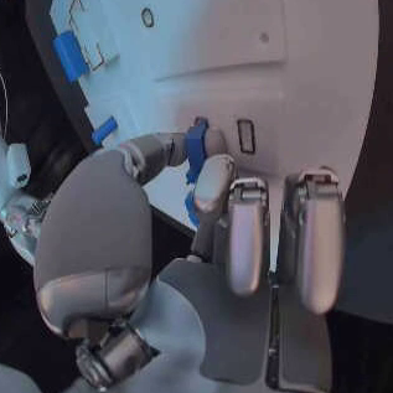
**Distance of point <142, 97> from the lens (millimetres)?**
approx. 157 mm

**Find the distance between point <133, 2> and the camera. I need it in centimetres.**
approx. 8.7 cm

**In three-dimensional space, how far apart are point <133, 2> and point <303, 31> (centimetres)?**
approx. 12.2 cm

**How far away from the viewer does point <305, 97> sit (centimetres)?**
approx. 7.6 cm

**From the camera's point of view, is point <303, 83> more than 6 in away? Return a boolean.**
false

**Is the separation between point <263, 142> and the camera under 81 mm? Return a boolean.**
false

